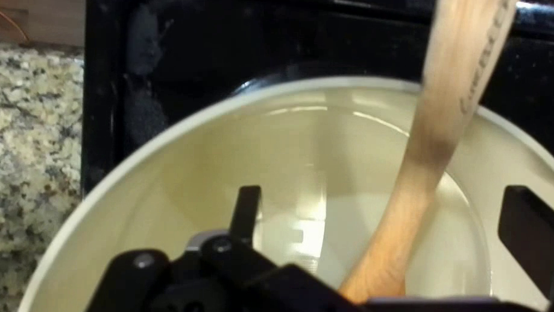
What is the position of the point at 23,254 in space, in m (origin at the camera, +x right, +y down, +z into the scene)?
(-0.179, 0.070, 0.323)

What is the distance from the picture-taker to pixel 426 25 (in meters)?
0.28

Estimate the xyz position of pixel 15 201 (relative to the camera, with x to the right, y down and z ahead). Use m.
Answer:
(-0.180, 0.032, 0.317)

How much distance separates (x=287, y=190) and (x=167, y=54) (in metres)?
0.11

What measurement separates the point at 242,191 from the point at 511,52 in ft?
0.75

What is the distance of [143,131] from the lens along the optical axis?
0.27 metres

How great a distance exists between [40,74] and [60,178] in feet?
0.23

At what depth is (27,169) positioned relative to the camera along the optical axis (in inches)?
12.40

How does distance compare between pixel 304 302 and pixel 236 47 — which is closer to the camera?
pixel 304 302

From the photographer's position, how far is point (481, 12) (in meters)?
0.13

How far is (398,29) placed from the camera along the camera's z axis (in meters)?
0.27

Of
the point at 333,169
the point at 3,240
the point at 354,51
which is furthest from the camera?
the point at 3,240

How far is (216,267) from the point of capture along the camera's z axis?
0.11m

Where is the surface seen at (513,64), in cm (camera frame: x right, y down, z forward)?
(15.7, -6.1, 28.6)

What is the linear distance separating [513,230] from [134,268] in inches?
4.79

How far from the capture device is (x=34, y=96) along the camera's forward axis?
1.013 feet

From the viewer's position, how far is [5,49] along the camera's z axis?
30.4cm

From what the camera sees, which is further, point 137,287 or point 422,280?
point 422,280

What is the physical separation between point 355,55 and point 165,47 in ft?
0.37

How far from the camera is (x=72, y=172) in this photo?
0.32m

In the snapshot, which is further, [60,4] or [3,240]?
[60,4]

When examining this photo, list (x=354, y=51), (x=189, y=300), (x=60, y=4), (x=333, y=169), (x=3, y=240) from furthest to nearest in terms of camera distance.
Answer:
(x=60, y=4)
(x=3, y=240)
(x=354, y=51)
(x=333, y=169)
(x=189, y=300)

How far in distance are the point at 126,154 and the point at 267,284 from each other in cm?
19.9
